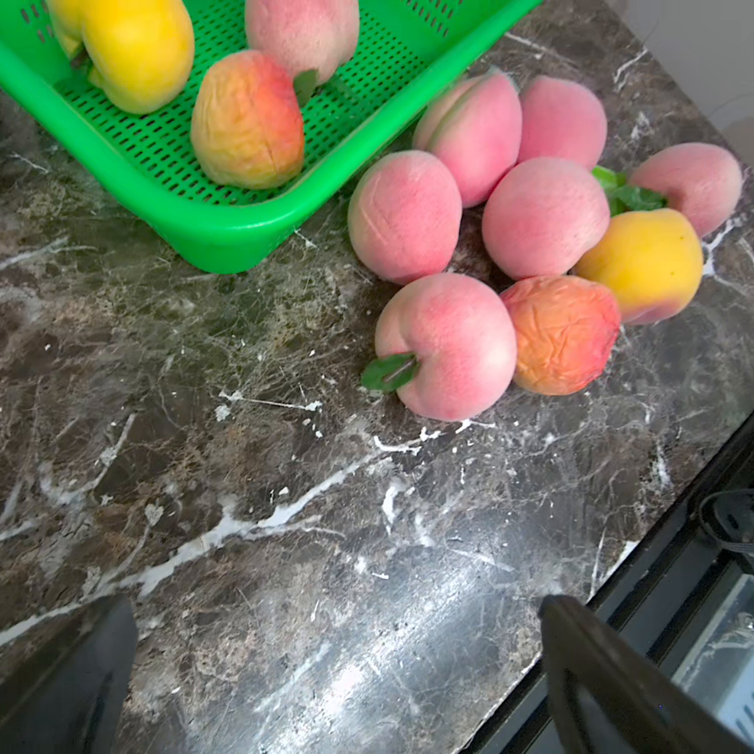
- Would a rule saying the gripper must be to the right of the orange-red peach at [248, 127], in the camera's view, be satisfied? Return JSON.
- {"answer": "yes"}
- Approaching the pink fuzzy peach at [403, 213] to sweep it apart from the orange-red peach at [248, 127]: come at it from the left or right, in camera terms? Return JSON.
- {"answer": "left"}
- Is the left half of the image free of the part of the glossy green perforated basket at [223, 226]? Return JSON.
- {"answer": "no"}
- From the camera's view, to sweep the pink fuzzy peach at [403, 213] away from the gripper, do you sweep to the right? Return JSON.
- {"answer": "yes"}
